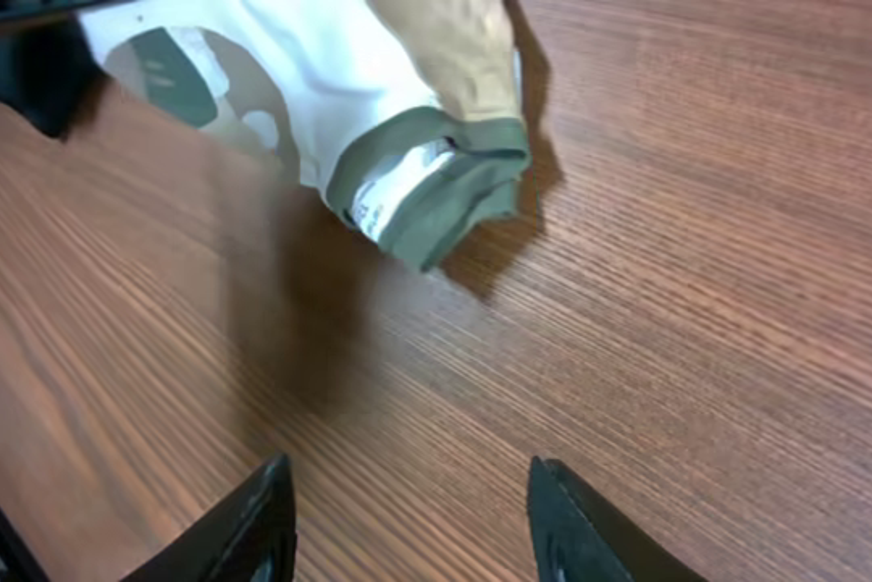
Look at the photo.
> Does the TCP fall short of the garment located at (359, 88) after 8 cm along its heading?
Yes
> how much to move the arm left or right and up or down so it lines up with the garment located at (359, 88)
Use a full sentence.
To aim the arm at the garment located at (359, 88), jog it 2.5 cm to the left and 5.8 cm up.
